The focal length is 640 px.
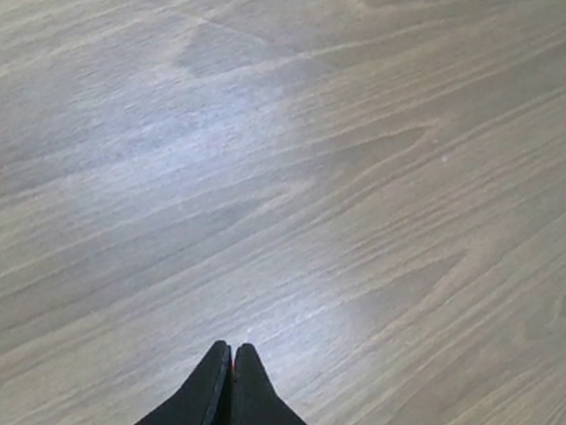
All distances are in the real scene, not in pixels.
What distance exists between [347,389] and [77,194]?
0.542ft

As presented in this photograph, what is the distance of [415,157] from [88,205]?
0.17 meters

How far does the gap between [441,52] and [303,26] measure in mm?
86

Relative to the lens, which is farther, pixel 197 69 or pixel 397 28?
pixel 397 28

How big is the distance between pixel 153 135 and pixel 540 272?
9.83 inches

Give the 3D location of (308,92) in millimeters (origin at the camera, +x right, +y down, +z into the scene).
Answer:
(12, -58, 317)

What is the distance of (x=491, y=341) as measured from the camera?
14.56 inches

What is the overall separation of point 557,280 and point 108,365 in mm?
278

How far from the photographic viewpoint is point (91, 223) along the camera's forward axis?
0.27m

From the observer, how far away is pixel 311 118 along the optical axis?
31.8cm

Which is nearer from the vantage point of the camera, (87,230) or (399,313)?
(87,230)

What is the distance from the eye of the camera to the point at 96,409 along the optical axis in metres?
0.26

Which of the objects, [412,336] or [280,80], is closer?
[280,80]

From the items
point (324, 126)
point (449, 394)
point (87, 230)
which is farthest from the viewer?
point (449, 394)

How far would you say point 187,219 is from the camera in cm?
28.5

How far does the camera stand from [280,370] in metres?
0.30

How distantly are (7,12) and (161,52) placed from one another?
6.4 cm

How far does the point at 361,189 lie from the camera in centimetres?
33.0

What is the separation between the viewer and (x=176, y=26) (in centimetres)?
28.6

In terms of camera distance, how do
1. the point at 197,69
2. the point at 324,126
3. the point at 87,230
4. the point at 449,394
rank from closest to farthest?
the point at 87,230 → the point at 197,69 → the point at 324,126 → the point at 449,394

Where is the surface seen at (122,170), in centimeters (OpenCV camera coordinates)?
(-6.9, -1.8, 27.2)

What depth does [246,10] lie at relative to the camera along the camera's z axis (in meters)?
0.30

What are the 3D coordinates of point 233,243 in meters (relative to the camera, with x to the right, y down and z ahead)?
(-0.023, 0.015, 0.295)
